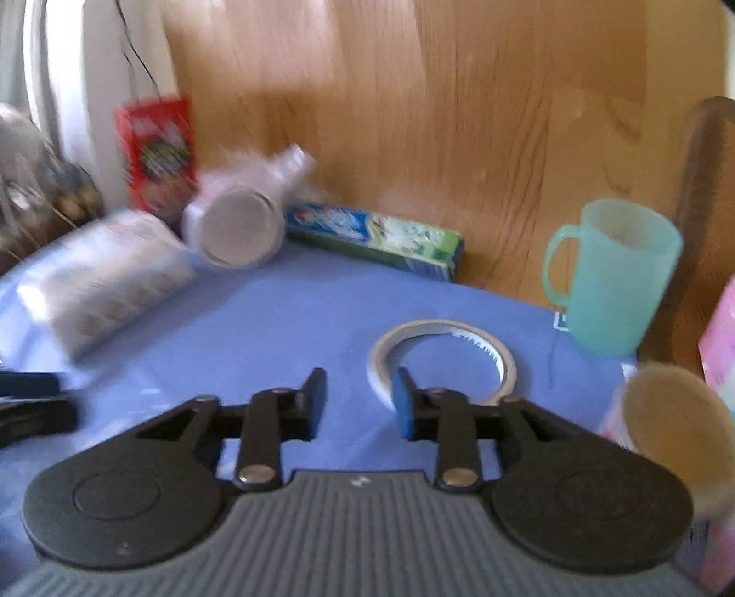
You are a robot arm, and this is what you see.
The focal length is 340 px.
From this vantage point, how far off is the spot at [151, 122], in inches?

Maybe 12 inches.

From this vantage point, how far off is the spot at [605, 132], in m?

It's 0.22 meters away.

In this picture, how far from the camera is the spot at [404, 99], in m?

The camera is 0.31 meters from the spot at [404, 99].

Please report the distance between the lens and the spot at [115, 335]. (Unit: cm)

24 centimeters or so.

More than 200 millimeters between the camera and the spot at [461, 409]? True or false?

False

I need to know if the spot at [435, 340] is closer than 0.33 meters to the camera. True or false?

True

